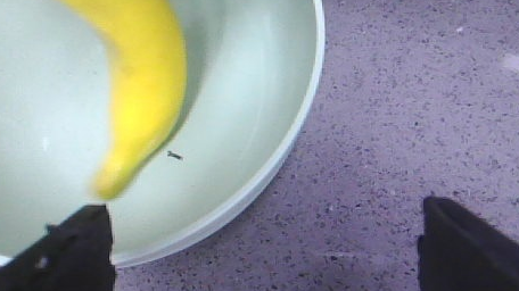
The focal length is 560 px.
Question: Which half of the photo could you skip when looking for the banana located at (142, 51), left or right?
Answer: right

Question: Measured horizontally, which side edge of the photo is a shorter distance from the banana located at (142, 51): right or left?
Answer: left

